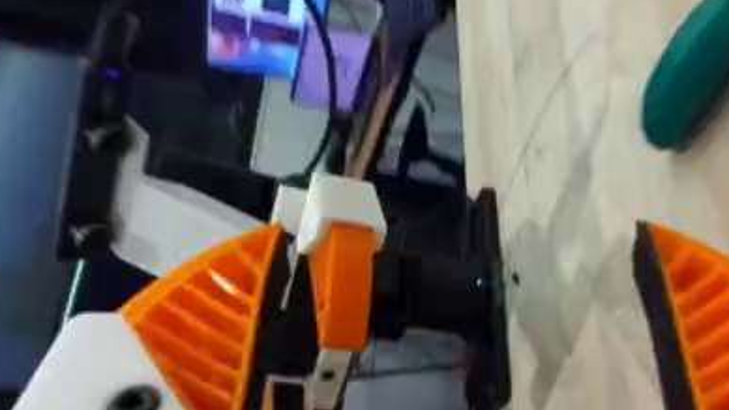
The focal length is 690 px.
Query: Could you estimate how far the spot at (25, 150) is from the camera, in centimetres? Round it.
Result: I'd estimate 290 cm.
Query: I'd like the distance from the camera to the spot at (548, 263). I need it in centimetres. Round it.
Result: Maybe 48 cm.
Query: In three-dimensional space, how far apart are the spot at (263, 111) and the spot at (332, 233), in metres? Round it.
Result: The distance is about 2.69 m.
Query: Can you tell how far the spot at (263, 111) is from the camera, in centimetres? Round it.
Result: Somewhere near 297 cm.
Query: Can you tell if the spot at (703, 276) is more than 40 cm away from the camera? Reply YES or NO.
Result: NO.
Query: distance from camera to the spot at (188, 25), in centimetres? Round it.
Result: 325 cm from the camera.
